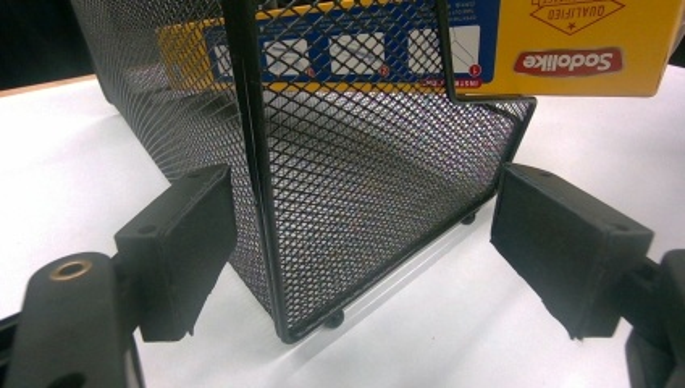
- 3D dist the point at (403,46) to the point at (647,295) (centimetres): 9
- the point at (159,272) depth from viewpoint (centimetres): 7
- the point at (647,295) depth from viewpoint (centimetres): 6
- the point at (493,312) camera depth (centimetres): 18
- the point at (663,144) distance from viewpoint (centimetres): 33
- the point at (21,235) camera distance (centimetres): 20
